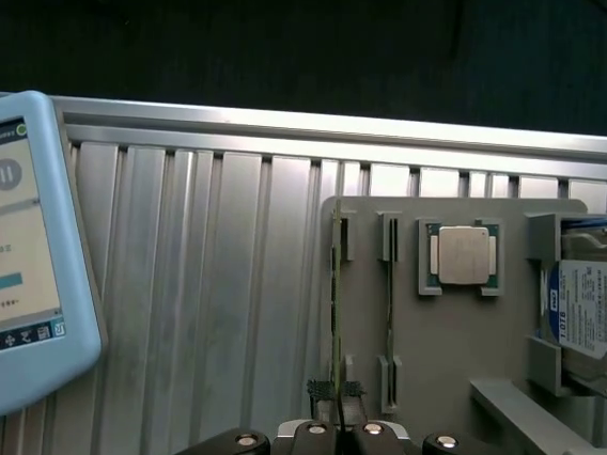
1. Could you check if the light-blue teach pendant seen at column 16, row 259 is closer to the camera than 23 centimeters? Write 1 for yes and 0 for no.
0
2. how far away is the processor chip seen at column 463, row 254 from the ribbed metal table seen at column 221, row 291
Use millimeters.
roughly 189 millimeters
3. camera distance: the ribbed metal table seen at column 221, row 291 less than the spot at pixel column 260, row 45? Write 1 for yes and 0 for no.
1
